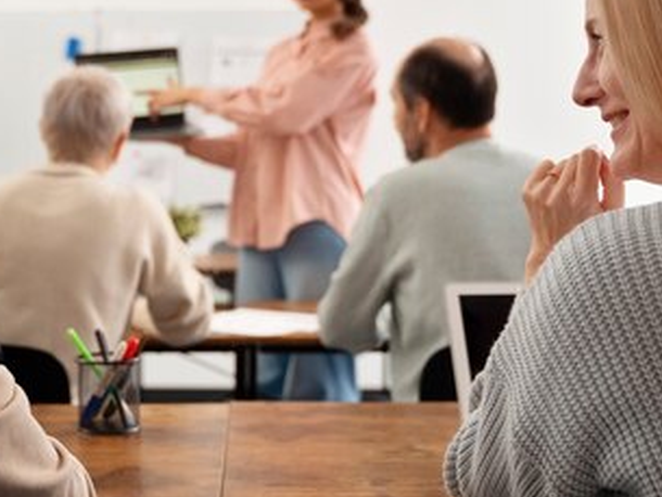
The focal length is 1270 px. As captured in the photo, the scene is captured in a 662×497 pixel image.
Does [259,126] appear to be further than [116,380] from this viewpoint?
Yes

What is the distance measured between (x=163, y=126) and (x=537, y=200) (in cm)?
257

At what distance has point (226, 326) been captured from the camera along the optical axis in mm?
3143

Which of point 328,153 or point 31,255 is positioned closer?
point 31,255

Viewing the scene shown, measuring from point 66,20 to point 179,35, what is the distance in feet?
1.67

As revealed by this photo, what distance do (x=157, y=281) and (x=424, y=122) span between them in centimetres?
70

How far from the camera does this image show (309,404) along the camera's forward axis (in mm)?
2111

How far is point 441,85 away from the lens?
2798 millimetres

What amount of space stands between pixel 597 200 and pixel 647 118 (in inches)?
14.5

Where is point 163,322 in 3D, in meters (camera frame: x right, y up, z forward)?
(-0.38, -0.17, 2.91)

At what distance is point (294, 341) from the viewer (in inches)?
119

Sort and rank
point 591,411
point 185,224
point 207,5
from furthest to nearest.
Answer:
1. point 207,5
2. point 185,224
3. point 591,411

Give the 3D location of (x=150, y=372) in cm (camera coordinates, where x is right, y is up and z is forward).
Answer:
(-80, -55, 563)

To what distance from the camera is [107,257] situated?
2.76 meters

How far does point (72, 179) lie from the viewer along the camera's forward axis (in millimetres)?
2815

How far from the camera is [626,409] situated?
3.79ft

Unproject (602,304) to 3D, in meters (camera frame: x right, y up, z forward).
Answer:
(0.24, -0.05, 1.16)

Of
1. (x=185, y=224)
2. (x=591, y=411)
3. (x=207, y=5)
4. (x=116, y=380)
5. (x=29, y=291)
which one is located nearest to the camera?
(x=591, y=411)

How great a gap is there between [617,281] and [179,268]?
6.05 feet

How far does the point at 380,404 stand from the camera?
6.94 feet

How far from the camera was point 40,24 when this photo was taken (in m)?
5.53

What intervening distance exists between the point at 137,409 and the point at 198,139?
7.48 feet

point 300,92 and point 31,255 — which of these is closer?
point 31,255
